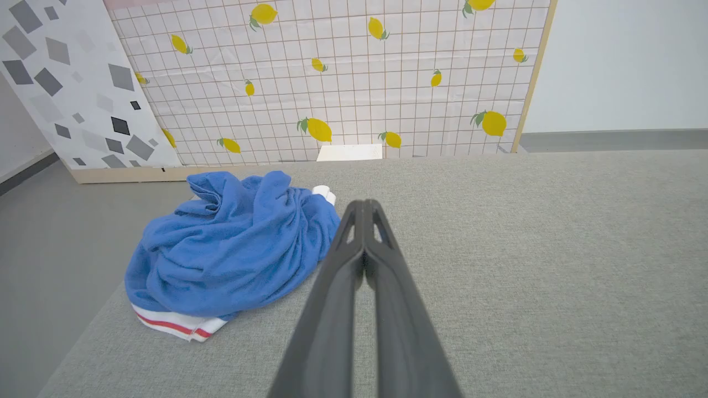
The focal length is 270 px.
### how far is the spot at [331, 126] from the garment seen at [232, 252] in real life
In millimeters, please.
725 millimeters

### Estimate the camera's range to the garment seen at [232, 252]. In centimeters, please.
21.9 centimeters

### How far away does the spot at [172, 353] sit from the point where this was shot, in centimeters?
22.4 centimeters

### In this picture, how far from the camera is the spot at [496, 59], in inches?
29.3 inches

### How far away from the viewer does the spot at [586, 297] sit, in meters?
0.217 meters

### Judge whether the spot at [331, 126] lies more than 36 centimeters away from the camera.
yes

